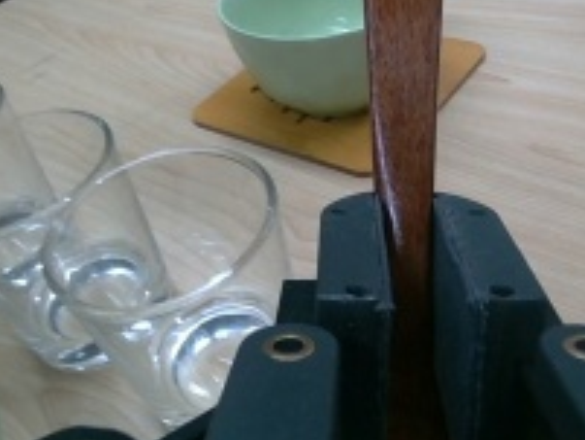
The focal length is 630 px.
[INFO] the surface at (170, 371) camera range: 0.204 m
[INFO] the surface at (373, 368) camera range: 0.075 m
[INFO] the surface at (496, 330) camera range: 0.072 m
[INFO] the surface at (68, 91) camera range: 0.455 m
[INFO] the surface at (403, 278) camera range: 0.089 m
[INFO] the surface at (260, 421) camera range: 0.059 m
